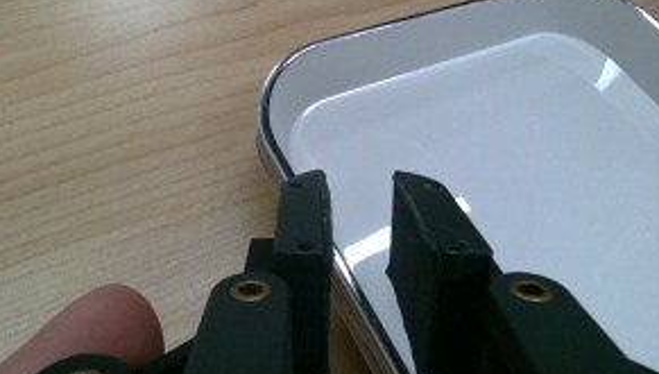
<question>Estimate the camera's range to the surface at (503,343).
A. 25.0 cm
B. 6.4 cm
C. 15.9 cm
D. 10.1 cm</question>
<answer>B. 6.4 cm</answer>
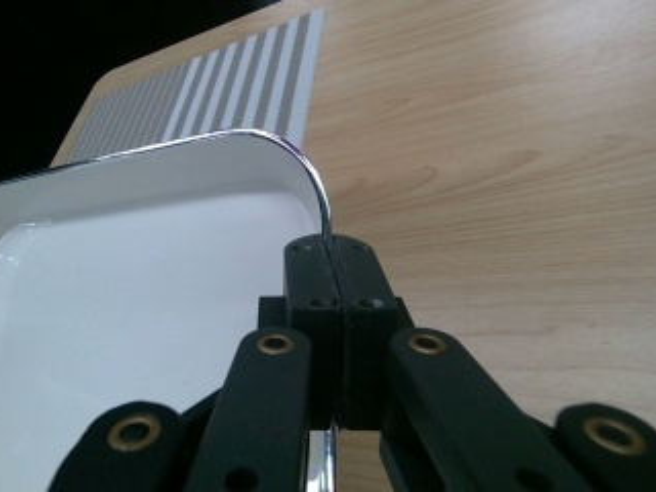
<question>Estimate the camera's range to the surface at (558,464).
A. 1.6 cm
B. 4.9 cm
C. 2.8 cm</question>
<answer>B. 4.9 cm</answer>
